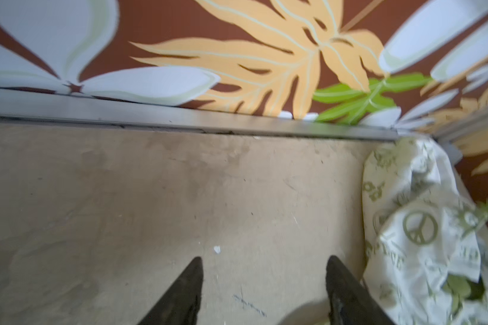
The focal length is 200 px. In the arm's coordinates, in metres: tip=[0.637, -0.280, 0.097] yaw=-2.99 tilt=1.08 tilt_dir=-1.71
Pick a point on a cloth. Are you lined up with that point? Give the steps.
Cloth: at (429, 259)
Spot straight below the gripper: (220, 273)
Error right in the picture ≈ 0.170 m
Error up in the picture ≈ 0.011 m
Picture right, in the arm's axes = (cos(yaw), sin(yaw)) = (cos(-2.99), sin(-2.99)) = (-0.989, -0.151)
Picture up, in the arm's axes = (-sin(yaw), cos(yaw)) = (0.151, -0.989)
Move = error right × picture right + error up × picture up = 0.170 × (-0.989, -0.151) + 0.011 × (0.151, -0.989) = (-0.166, -0.037) m
Goal = tip + move = (0.637, -0.280) + (-0.166, -0.037) = (0.471, -0.317) m
Length of the move = √((-0.166)² + (-0.037)²) = 0.170 m
Lined up (within 0.02 m)? 0.170 ≥ 0.02, so no
